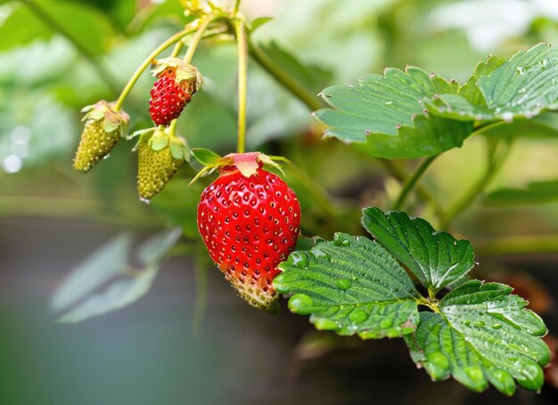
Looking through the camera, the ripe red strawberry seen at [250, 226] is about 200 mm away.
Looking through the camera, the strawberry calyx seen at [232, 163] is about 207 mm away.
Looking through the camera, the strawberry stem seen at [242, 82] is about 216 mm away.
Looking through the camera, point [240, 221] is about 201 mm away.
